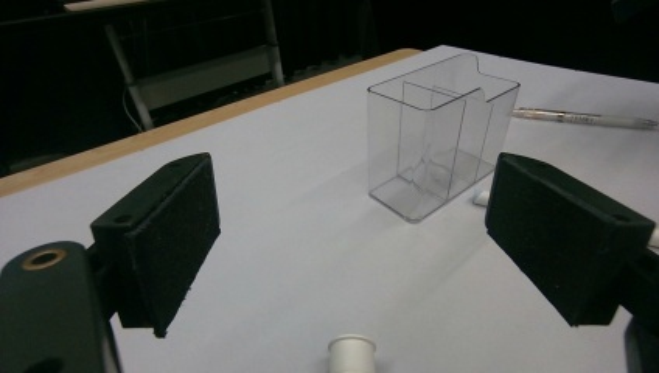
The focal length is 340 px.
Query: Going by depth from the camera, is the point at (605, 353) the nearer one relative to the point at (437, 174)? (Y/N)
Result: Y
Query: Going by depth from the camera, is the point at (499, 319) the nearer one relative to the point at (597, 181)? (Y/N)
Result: Y
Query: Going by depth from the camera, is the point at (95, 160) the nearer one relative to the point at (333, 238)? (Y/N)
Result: N
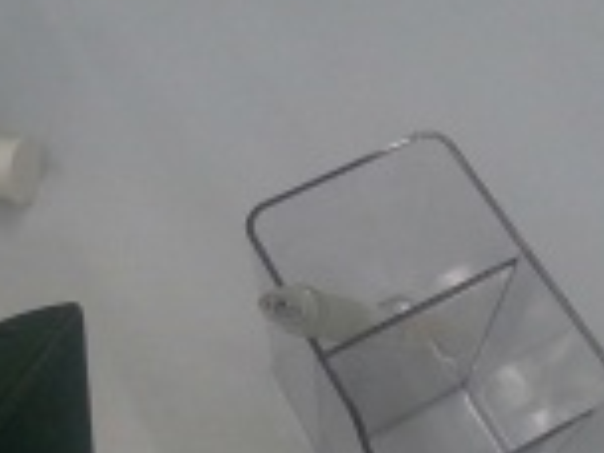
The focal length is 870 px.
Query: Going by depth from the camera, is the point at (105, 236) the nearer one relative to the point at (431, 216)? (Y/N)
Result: N
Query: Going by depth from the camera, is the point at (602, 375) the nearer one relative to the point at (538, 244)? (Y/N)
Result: Y
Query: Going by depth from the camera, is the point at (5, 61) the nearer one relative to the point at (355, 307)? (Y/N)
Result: N
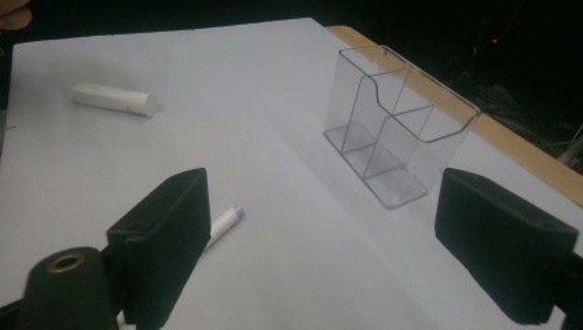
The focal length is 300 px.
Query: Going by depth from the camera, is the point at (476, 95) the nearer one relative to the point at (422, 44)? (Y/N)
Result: N
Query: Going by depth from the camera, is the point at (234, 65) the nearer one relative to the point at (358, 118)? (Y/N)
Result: N
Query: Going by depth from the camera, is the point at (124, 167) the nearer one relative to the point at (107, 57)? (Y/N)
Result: Y
